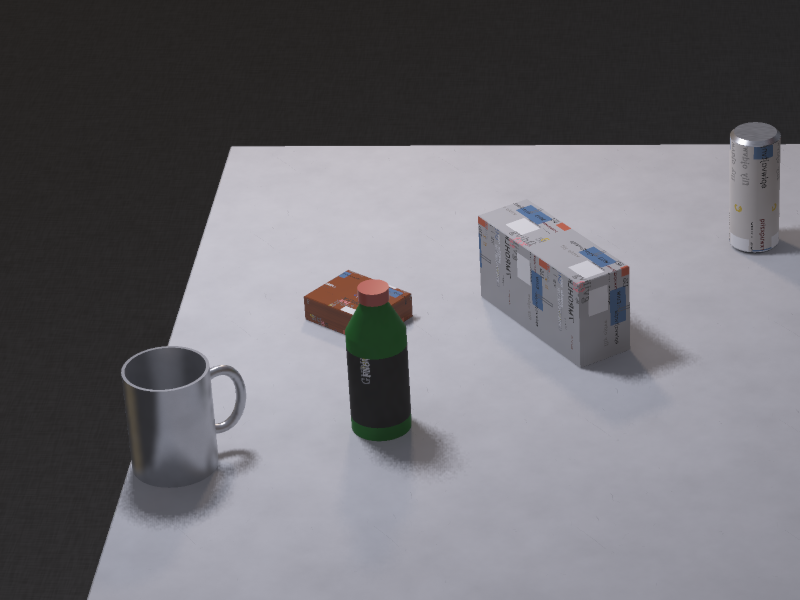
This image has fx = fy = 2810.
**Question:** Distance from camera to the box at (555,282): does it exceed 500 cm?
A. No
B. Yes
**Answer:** A

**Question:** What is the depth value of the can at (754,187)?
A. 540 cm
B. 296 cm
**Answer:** B

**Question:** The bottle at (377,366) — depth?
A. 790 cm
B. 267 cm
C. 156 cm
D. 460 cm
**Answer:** B

